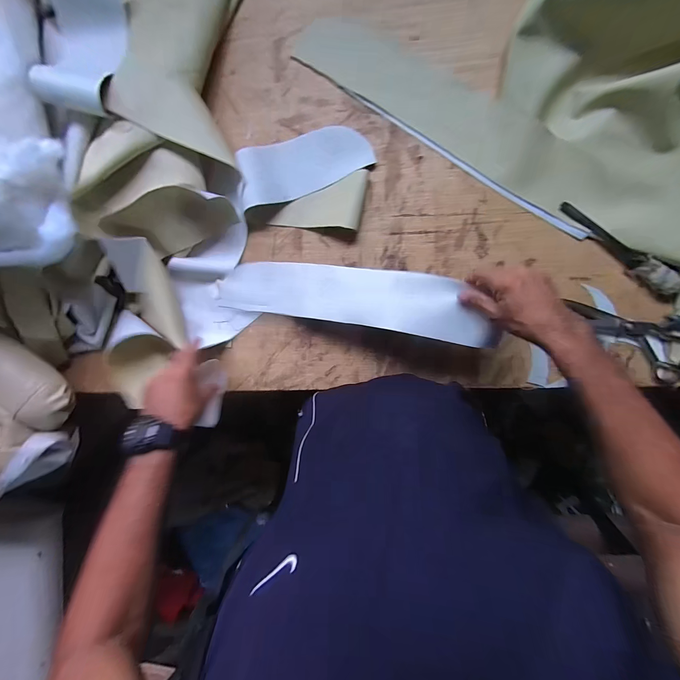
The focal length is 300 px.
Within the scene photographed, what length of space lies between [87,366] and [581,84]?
1.03m

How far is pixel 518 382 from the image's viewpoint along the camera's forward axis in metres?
0.55

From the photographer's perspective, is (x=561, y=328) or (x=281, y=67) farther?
(x=281, y=67)

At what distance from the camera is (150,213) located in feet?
1.63

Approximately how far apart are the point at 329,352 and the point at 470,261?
0.987 ft

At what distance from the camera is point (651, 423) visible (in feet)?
1.03

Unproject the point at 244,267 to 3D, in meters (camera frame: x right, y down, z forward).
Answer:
(-0.176, -0.135, 0.565)

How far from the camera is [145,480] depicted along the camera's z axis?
37.1 cm

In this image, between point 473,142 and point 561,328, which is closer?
point 561,328

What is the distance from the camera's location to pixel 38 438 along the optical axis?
0.53 m

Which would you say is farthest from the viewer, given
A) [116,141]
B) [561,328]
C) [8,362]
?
[8,362]

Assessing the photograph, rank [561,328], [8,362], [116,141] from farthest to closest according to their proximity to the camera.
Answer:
[8,362] > [116,141] > [561,328]

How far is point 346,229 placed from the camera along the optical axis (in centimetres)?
55.1

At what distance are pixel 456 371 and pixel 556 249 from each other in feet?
0.87

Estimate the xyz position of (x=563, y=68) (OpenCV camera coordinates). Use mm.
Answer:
(322, -392, 439)

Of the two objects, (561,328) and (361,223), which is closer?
(561,328)

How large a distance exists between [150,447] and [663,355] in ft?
2.64

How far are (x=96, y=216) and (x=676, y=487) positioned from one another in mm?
797

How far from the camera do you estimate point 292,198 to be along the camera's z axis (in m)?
0.55

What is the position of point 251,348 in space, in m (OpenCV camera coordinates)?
(-0.172, 0.016, 0.589)

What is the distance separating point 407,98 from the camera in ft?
1.77

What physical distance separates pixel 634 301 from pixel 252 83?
2.487 ft

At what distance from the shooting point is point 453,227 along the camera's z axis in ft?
1.75
